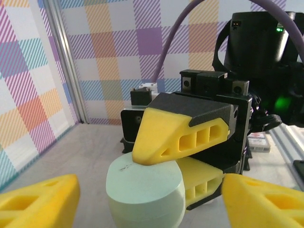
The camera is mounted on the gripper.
Looking at the spot at (296, 205) and the mint case at (143, 190), what sits nearer the lens is the spot at (296, 205).
Looking at the spot at (75, 96) and the spot at (44, 99), what sits nearer the lens is the spot at (44, 99).
Looking at the spot at (84, 94) and the spot at (101, 195), what sits nearer the lens is the spot at (101, 195).
Looking at the spot at (57, 182) and the spot at (179, 130), what sits nearer the lens is the spot at (57, 182).
The mint case at (143, 190) and the spot at (179, 130) sit about 3.8 cm from each other.
